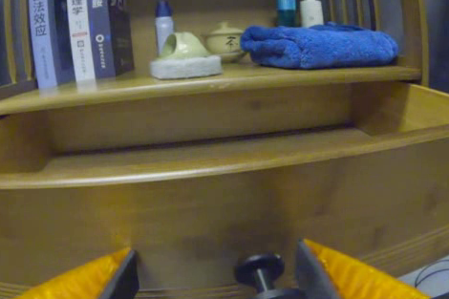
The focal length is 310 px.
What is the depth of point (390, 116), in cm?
37.7
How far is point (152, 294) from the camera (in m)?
0.150
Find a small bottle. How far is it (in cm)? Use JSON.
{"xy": [162, 4], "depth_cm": 51.1}
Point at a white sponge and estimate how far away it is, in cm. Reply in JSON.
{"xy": [171, 69], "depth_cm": 33.8}
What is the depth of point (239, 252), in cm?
14.7
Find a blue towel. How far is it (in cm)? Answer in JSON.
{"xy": [328, 45], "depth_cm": 33.0}
